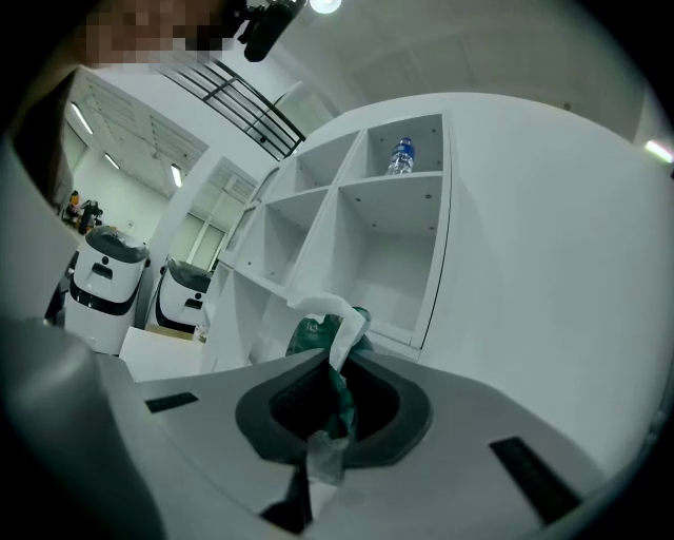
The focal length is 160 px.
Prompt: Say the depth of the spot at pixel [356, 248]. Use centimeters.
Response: 50.7 centimeters.

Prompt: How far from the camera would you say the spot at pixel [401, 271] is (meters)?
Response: 0.470 meters.

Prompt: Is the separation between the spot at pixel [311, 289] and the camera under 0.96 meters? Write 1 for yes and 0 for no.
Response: 1

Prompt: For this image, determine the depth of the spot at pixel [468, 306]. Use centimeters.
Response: 33.2 centimeters.

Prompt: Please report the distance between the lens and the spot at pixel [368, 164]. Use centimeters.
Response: 48.4 centimeters.

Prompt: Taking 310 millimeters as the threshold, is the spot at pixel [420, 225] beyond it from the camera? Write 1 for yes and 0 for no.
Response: 1

